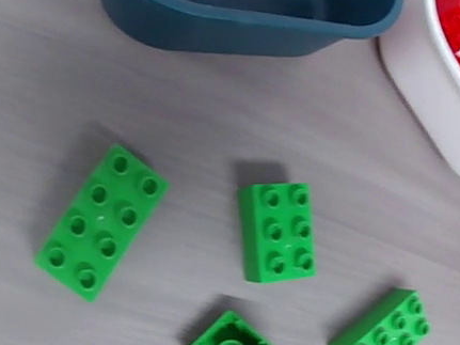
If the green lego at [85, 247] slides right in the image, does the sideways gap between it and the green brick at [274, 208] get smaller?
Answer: yes
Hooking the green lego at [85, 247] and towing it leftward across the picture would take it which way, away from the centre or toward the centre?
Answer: away from the centre
